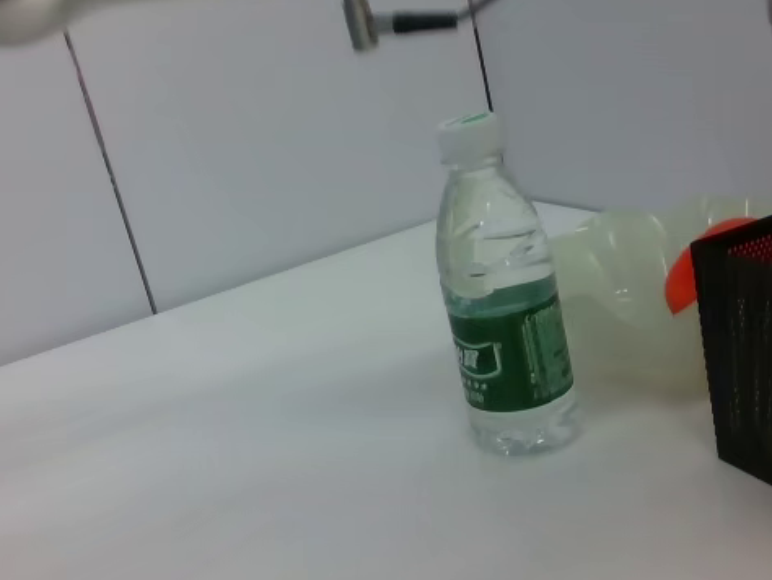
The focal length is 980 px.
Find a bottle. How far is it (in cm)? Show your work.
Location: (494, 250)
Endpoints: (466, 118), (530, 451)
Apparent size = √((530 - 466)² + (451 - 118)²) = 339 px
True size ≈ 18.0 cm
Distance = focal length · true size / apparent size = 980 · 18.0 / 339 = 52.0 cm
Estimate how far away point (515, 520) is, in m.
0.476
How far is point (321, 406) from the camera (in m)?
0.656
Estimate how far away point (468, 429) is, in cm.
57.9
